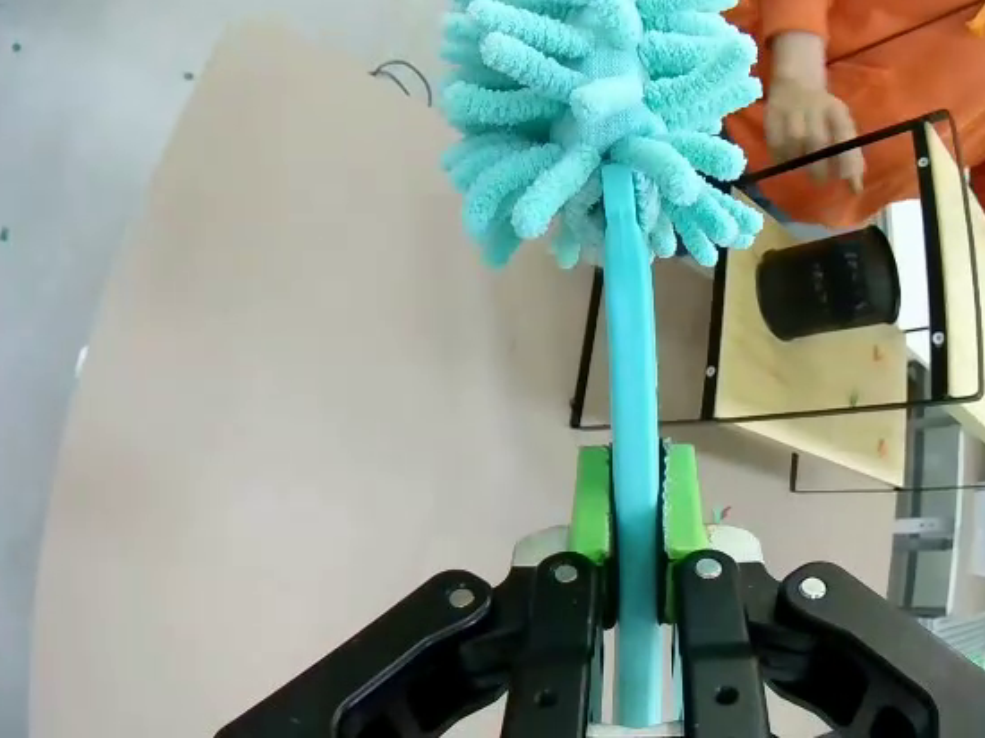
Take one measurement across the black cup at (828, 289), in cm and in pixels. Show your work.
Actual span: about 7.5 cm
Endpoints: (820, 241), (835, 330)
Span in pixels = sqrt((835 - 820)^2 + (330 - 241)^2) = 90 px
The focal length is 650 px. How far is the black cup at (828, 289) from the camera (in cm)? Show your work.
Distance = focal length * actual span / span in pixels = 650 * 7.5 / 90 = 54.2 cm
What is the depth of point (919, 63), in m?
0.616
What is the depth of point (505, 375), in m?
0.552
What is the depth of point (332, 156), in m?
0.476
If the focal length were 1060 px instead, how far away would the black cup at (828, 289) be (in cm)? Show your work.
Distance = focal length * actual span / span in pixels = 1060 * 7.5 / 90 = 88.3 cm
